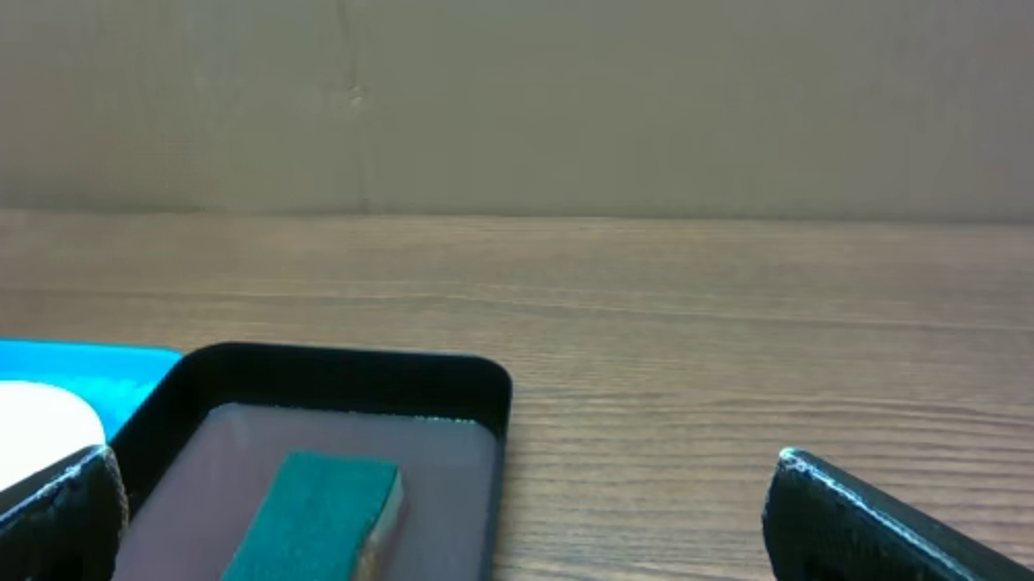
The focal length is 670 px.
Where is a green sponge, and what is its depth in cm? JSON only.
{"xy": [302, 569], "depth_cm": 25.6}
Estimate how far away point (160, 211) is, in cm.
69.0
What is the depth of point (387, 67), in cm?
58.7
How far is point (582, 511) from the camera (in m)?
0.317
